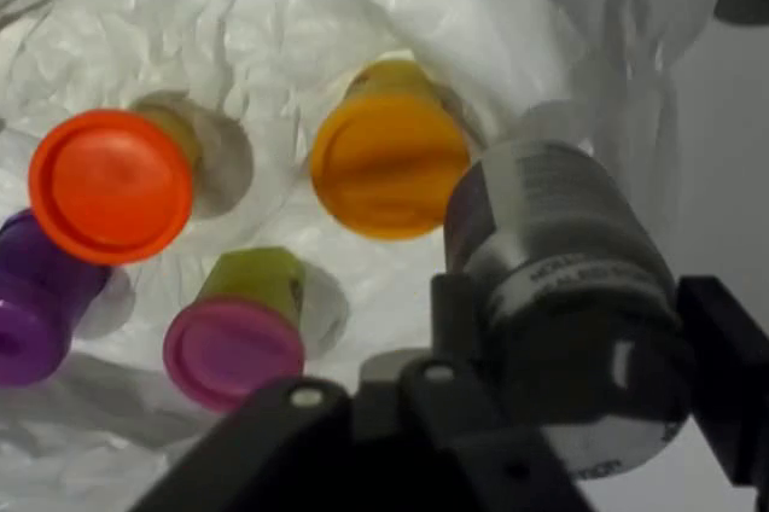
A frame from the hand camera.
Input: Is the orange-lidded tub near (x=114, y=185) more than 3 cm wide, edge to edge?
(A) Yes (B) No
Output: A
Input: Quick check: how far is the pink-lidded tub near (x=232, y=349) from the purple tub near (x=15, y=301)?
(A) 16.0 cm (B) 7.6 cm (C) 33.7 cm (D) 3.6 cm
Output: B
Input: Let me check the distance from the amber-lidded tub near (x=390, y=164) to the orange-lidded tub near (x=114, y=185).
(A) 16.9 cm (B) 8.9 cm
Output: B
